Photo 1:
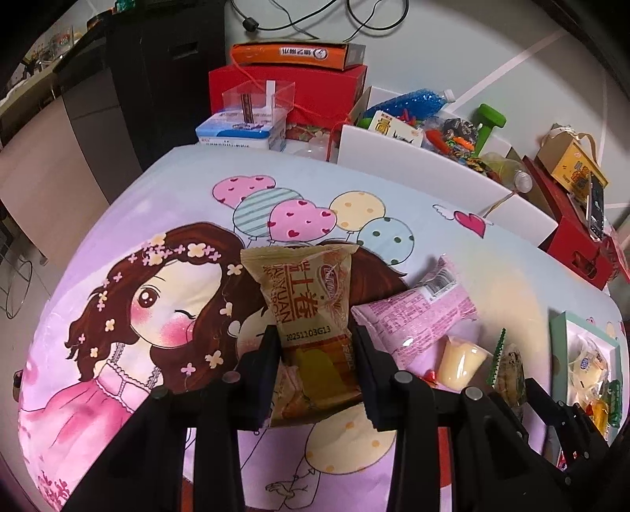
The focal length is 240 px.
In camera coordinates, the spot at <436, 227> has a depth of 10 in.
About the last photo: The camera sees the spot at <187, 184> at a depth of 10 in.
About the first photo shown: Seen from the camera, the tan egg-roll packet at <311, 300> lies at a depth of 5 in.
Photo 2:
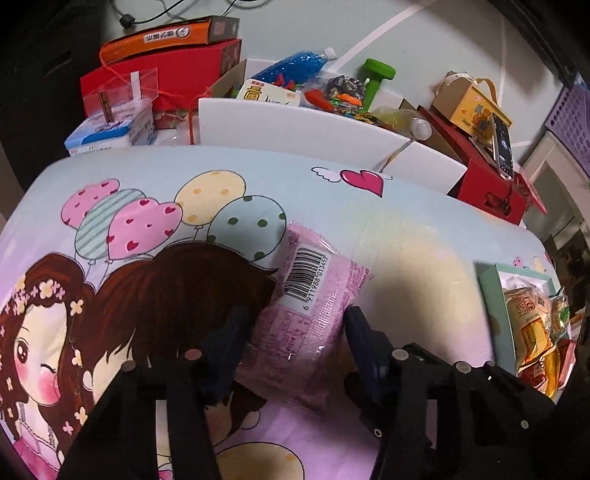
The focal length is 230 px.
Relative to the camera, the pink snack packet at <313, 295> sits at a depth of 4 in.
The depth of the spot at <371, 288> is 6 in.
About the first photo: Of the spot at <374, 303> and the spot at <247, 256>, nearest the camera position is the spot at <247, 256>.
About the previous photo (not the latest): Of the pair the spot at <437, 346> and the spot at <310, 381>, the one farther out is the spot at <437, 346>.
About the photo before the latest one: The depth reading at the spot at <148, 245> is 8 in.
